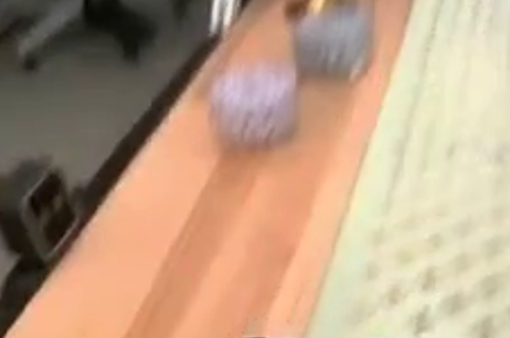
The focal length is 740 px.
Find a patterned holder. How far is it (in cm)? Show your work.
Pixel: (256, 91)
Opposite edges: (210, 107), (296, 107)
Apparent span = 296 - 210 = 86 px
True span ≈ 5.8 cm
Distance = focal length * true span / apparent span = 740 * 5.8 / 86 = 49.9 cm
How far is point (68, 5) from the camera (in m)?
2.802
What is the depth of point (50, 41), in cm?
280.0
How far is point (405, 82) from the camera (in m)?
0.275
